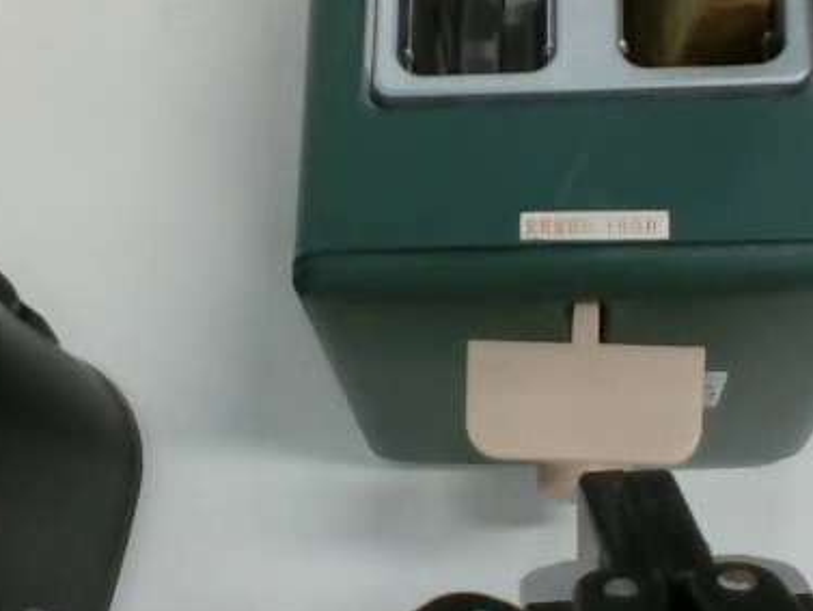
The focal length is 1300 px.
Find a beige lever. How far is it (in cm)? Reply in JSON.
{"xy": [585, 404], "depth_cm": 27.9}
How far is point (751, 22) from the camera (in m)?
0.290
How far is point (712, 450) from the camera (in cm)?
38.6
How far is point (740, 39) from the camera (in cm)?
29.5
